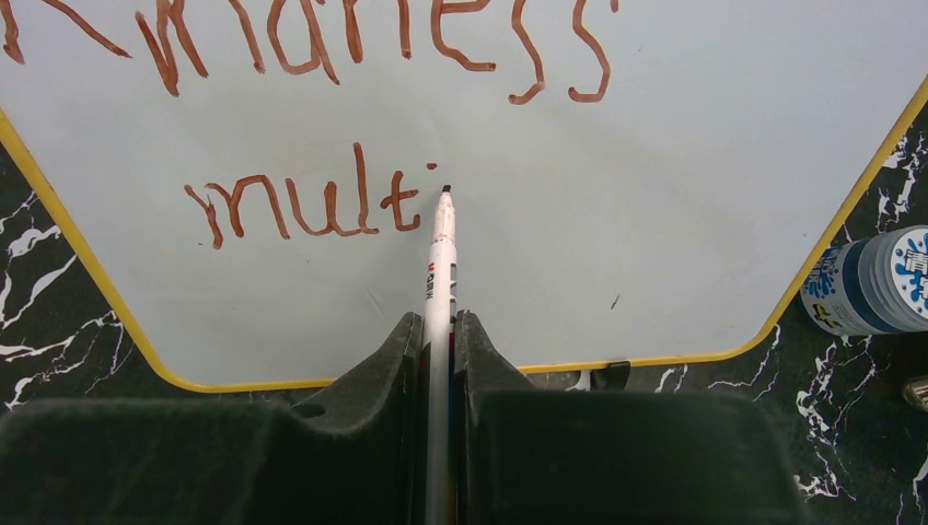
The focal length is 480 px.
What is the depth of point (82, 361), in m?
0.278
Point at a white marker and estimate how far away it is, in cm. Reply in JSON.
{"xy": [442, 252], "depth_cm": 16.0}
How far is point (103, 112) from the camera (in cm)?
16.4
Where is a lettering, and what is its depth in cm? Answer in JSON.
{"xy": [178, 22], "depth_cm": 14.8}
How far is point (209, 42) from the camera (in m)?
0.153
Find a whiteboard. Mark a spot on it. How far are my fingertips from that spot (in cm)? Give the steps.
Where the fingertips would meet: at (439, 323), depth: about 14.9 cm
Whiteboard: at (649, 133), depth: about 19.0 cm
Forward = object depth - fingertip depth = 19.0 - 14.9 = 4.1 cm
Right of the fingertips: about 8.2 cm
Down from the fingertips: about -7.1 cm
Distance = sqrt(forward^2 + right^2 + down^2) = sqrt(4.1^2 + 8.2^2 + (-7.1)^2) = 11.6 cm
